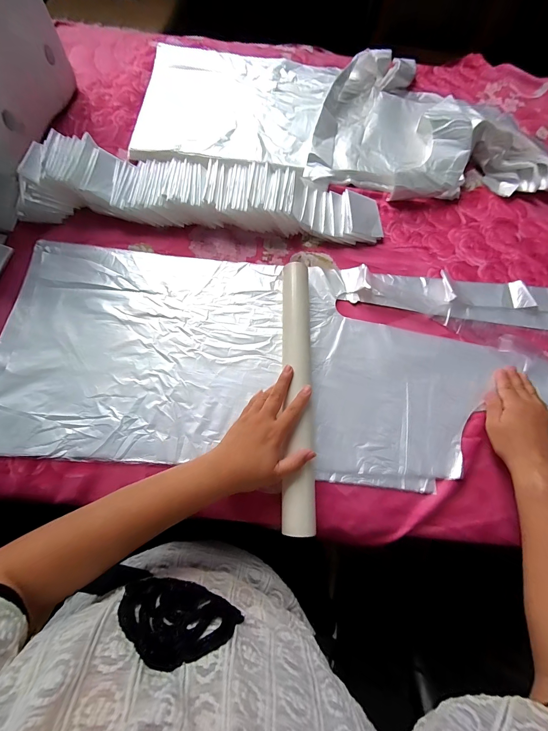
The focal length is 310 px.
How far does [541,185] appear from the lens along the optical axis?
53.8cm

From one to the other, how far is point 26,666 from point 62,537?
8.7cm

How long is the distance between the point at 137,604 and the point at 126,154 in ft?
2.128

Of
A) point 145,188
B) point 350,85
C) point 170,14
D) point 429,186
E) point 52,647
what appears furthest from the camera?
point 170,14

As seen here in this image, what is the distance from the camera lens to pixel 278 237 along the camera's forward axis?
1.673ft

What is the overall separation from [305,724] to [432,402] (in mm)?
353

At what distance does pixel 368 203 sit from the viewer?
519 millimetres

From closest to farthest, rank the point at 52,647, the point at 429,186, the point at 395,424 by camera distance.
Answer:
the point at 52,647 < the point at 395,424 < the point at 429,186

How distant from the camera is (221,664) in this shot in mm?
220

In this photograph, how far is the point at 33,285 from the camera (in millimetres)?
451

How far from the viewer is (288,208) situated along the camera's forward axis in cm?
47.6

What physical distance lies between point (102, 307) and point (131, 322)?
5.0cm

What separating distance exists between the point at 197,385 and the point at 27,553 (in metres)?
0.233

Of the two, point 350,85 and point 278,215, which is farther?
point 350,85

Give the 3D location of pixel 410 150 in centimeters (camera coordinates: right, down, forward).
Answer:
(24.9, -39.3, 56.2)

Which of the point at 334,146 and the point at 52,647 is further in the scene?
the point at 334,146

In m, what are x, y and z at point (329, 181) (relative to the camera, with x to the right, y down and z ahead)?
(0.097, -0.321, 0.537)

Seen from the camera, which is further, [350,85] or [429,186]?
[350,85]

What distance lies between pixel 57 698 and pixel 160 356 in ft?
1.073

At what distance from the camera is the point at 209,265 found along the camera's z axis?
1.587ft

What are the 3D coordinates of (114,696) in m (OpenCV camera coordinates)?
(-0.101, 0.210, 0.195)

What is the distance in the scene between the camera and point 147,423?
1.310 feet

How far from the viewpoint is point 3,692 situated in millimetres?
184
